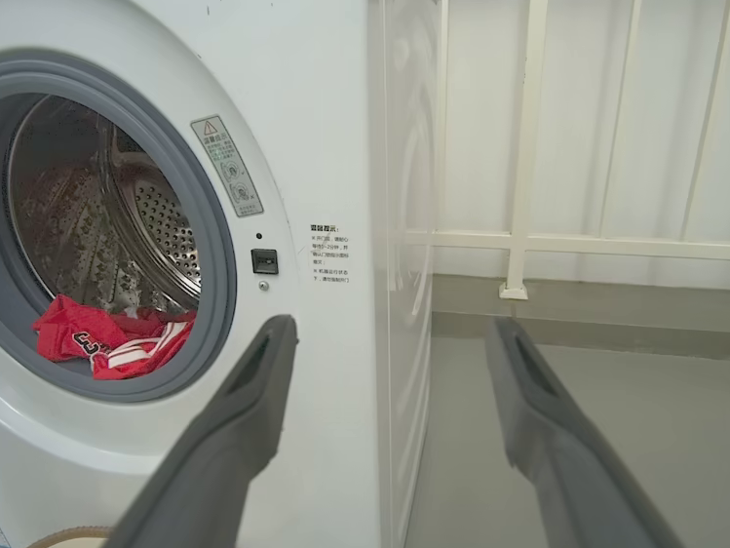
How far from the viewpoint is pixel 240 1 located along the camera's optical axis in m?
0.32

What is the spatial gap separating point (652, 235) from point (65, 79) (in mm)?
1328

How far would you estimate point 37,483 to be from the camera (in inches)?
21.87

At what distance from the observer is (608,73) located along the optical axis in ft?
3.85

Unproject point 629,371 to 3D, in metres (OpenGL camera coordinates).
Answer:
(0.599, -0.223, -1.062)

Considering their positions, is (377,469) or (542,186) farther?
(542,186)

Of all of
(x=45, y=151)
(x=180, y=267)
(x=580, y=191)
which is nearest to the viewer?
(x=45, y=151)

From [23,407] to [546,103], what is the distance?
4.103ft

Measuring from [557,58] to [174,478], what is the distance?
4.469 feet

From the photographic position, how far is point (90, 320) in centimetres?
54.7

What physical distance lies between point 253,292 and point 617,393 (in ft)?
2.91

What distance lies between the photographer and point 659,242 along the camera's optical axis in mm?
1186

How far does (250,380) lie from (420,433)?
73.9 centimetres

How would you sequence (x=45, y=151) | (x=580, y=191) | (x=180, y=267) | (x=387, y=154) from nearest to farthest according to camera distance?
(x=387, y=154) < (x=45, y=151) < (x=180, y=267) < (x=580, y=191)

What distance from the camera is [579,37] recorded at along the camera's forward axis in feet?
3.83

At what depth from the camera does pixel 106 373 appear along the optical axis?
0.50m

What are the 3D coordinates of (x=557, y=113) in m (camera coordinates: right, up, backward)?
(0.493, 0.414, -1.232)

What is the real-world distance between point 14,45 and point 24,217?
255 millimetres

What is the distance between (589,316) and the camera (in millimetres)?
1177

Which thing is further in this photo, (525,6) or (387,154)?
(525,6)

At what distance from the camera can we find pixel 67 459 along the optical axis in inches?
20.65

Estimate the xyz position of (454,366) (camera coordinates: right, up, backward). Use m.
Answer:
(0.209, -0.217, -1.117)

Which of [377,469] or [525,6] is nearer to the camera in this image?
[377,469]
